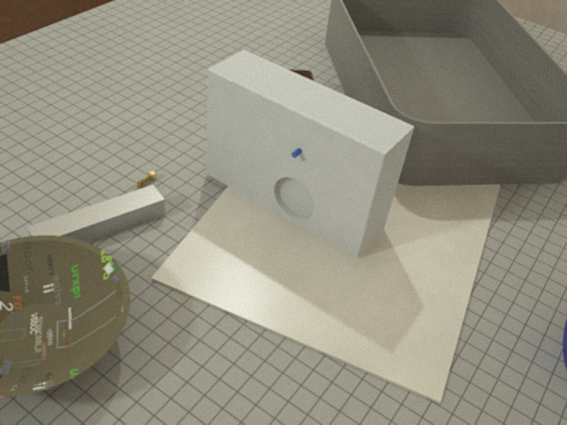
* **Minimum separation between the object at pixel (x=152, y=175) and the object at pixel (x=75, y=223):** 1.9 centimetres
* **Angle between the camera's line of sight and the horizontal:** 42 degrees
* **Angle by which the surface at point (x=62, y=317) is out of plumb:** 90 degrees
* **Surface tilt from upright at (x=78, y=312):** 53 degrees
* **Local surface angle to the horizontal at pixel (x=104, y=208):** 0 degrees
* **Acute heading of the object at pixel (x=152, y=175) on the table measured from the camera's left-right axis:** 51 degrees
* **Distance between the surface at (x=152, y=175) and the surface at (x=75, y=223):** 8.4 centimetres
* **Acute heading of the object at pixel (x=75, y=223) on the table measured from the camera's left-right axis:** 35 degrees
